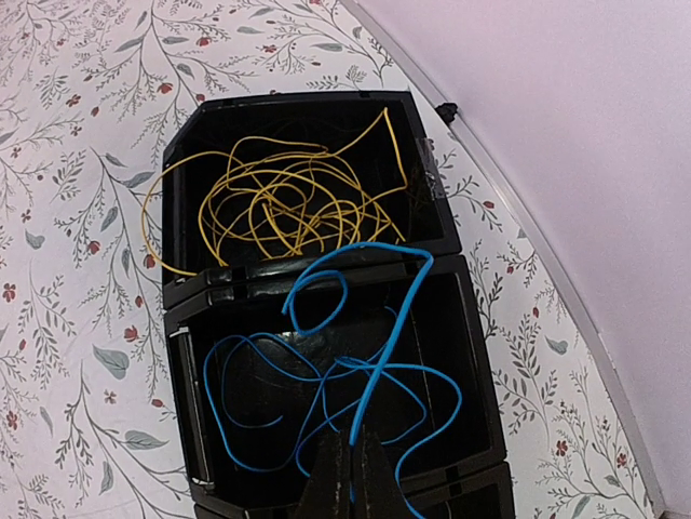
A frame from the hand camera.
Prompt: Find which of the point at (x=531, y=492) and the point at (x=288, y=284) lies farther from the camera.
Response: Depth comparison of the point at (x=531, y=492) and the point at (x=288, y=284): the farther is the point at (x=531, y=492).

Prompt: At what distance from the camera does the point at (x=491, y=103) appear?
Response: The point at (x=491, y=103) lies at roughly 31.8 centimeters from the camera.

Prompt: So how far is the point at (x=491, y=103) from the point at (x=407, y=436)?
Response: The estimated distance from the point at (x=407, y=436) to the point at (x=491, y=103) is 30.3 centimeters.

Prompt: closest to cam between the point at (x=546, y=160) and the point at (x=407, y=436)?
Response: Of the point at (x=407, y=436) and the point at (x=546, y=160), the one nearer the lens is the point at (x=407, y=436).

